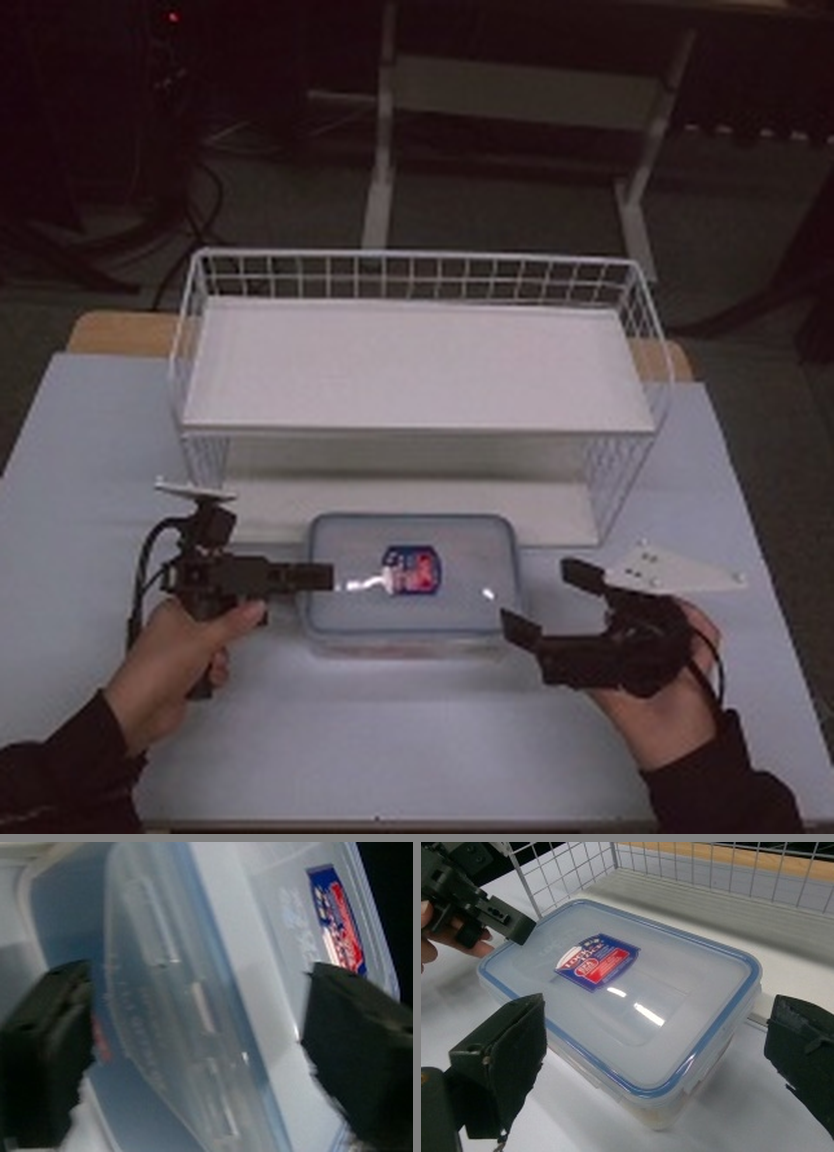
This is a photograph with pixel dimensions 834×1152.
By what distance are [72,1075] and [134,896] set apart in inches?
1.50

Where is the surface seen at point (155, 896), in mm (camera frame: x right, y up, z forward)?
(-10, 20, 79)

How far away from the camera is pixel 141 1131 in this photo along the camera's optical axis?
0.11m

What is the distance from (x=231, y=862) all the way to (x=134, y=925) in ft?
0.10

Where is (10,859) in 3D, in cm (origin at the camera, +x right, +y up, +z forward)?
(-6.7, 4.7, 12.8)

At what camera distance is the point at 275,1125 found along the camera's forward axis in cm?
8.4

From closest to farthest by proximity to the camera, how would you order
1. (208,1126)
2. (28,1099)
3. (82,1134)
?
1. (28,1099)
2. (208,1126)
3. (82,1134)

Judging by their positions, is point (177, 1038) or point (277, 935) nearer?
point (177, 1038)

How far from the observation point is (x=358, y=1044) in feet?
0.26

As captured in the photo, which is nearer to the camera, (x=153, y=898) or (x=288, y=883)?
(x=153, y=898)

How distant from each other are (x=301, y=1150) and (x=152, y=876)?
0.07m

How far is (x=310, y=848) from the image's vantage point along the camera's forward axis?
0.17 meters

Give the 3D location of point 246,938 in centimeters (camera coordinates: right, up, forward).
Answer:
(0.9, 1.4, 9.4)

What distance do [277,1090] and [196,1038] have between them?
2.2 centimetres

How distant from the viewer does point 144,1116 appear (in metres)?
0.10

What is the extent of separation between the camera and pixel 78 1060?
7.9cm

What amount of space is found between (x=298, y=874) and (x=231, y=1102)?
0.291 ft

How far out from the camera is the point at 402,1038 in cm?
7.1

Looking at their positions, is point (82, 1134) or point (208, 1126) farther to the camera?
point (82, 1134)

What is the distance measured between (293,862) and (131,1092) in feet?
0.31

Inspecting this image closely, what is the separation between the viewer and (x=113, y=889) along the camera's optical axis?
0.276 feet

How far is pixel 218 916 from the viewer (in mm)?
86

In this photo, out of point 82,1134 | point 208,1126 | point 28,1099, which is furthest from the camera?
point 82,1134
